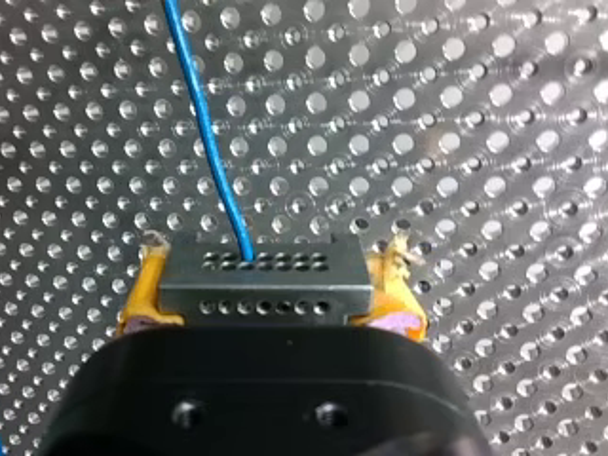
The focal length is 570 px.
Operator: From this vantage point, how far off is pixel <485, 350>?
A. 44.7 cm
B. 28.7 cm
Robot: B
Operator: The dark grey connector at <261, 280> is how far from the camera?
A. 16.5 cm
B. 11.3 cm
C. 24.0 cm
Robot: B
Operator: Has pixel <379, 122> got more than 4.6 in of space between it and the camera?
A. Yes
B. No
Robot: A
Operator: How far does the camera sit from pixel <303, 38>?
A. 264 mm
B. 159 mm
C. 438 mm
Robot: A
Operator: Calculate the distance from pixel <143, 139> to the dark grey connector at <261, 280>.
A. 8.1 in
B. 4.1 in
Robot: A
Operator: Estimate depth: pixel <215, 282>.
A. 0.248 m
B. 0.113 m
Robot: B
